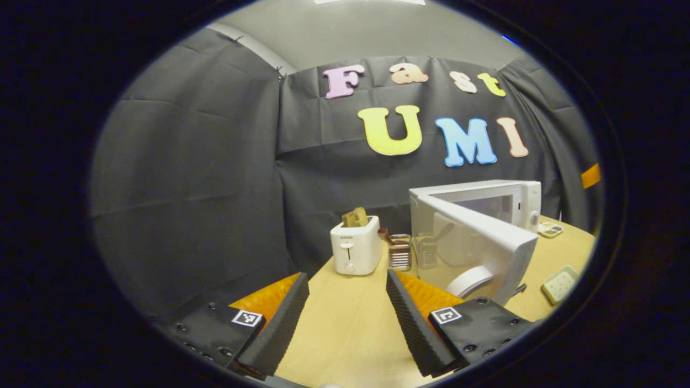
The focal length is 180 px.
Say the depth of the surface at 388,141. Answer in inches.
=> 33.5
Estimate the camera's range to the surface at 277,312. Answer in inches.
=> 3.0
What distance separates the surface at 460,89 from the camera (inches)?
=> 29.3
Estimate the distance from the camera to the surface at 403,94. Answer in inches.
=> 32.6
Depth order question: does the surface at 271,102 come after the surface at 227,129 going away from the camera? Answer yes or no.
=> Yes
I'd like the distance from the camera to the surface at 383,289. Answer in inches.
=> 16.2
